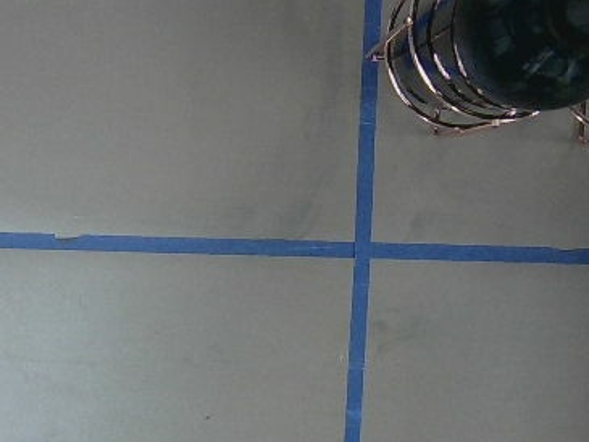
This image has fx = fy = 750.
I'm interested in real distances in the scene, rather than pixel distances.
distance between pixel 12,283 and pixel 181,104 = 6 inches
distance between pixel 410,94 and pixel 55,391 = 11 inches
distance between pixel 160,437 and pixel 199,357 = 2 inches
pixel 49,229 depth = 18 inches
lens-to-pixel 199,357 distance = 18 inches
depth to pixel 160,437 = 18 inches
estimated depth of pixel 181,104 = 18 inches
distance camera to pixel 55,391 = 18 inches
